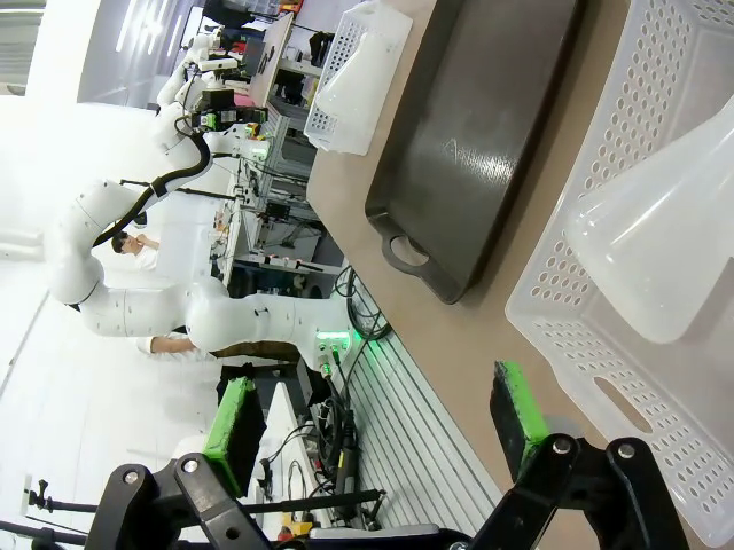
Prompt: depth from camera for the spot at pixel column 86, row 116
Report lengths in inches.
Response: 137.4 in

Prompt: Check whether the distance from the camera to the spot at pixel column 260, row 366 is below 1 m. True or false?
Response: false

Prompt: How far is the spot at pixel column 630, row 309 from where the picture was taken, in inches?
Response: 7.6 in

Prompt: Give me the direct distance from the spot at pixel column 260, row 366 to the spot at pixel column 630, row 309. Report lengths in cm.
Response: 325.8 cm

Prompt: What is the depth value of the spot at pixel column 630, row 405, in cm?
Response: 23.5 cm

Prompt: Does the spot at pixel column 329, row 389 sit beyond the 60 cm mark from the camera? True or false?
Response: true

